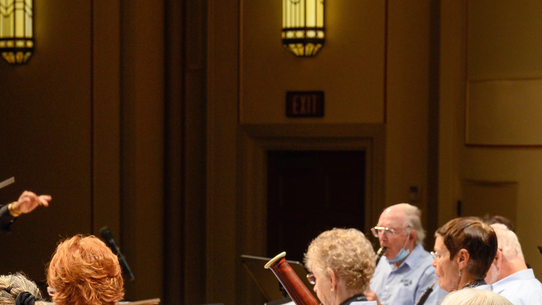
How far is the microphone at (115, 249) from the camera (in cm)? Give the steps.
Edge pixels: (102, 227), (129, 279)
Physical size across the line of sight ≈ 25.5 cm
Size in the image = √((129 - 102)² + (279 - 227)²) = 59 px
Focal length ≈ 1760 px
Distance from the camera = focal length · physical size / size in the image = 1760 · 25.5 / 59 = 760.7 cm
